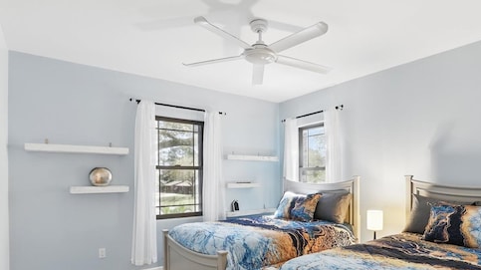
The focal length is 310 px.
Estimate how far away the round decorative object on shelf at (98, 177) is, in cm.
368.9
